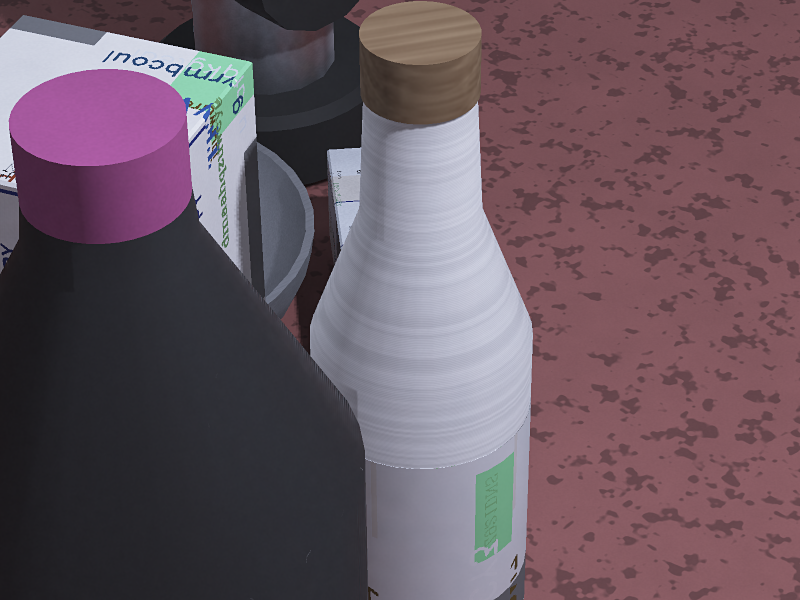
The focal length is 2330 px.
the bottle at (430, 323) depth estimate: 59.5 cm.
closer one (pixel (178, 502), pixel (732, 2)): Pixel (178, 502).
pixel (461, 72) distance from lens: 56.2 cm.
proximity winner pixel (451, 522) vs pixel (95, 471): Pixel (95, 471).
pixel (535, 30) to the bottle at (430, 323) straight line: 43.7 cm.
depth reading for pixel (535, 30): 101.1 cm.
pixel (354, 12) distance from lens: 102.4 cm.
